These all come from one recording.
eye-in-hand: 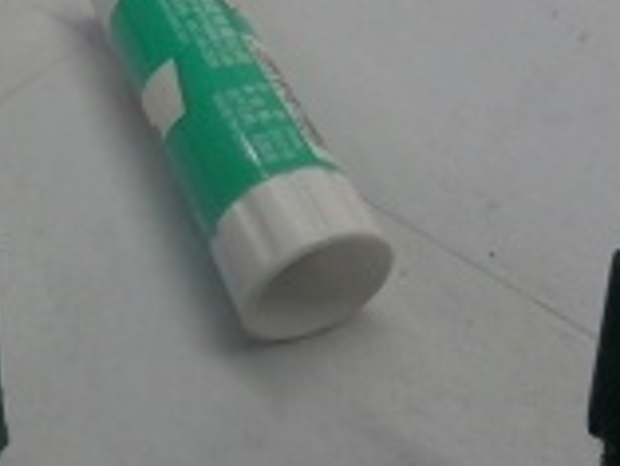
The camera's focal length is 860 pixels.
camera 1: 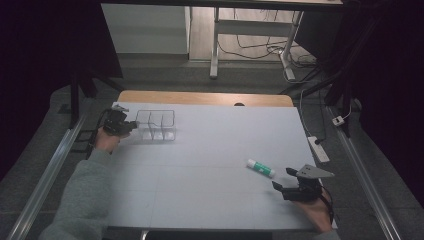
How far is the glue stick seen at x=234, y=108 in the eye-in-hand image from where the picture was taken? 14.0cm
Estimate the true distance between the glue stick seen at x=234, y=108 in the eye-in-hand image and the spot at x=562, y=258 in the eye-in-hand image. 6.6cm
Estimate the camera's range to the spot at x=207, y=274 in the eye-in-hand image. 15.1cm
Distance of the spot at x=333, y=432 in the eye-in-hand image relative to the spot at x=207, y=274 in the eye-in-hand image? 3.6cm
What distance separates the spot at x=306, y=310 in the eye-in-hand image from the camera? 13.7cm
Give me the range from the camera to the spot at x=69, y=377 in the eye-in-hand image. 13.6cm
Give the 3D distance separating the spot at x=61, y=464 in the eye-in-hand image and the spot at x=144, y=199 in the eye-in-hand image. 5.4cm
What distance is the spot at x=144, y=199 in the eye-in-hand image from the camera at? 16.0cm
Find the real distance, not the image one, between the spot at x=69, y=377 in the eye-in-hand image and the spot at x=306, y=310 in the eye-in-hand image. 4.0cm
